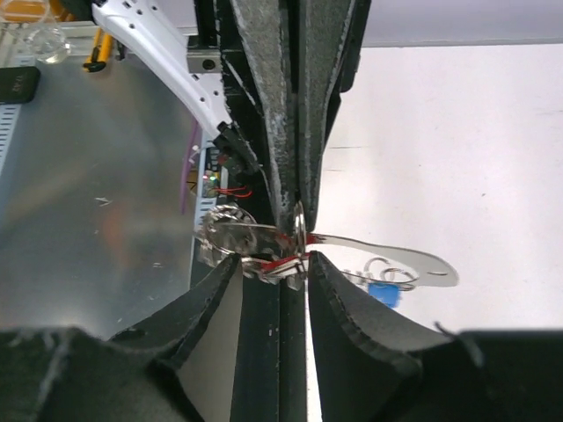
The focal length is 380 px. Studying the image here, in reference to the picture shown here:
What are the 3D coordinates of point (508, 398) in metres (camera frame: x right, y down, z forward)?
(0.018, 0.015, 0.030)

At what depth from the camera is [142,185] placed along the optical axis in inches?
23.60

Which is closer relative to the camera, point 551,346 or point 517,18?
point 551,346

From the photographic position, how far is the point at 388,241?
0.552 metres

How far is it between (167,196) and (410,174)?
14.93 inches

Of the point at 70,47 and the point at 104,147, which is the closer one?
the point at 104,147

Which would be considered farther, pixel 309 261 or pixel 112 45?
pixel 112 45

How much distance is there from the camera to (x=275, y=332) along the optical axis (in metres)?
0.512

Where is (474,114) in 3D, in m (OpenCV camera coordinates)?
(0.318, -0.159, 0.627)

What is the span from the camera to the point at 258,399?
483 mm

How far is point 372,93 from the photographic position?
2.134 feet

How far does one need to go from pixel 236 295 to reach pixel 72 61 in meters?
0.754

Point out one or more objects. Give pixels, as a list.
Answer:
- red key [282,261]
- keyring [244,236]

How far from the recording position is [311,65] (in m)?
0.127

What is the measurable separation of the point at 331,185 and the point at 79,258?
1.294 ft

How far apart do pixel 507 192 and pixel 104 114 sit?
0.668 meters

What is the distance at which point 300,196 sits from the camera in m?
0.135

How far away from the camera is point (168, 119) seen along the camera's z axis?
2.111 ft
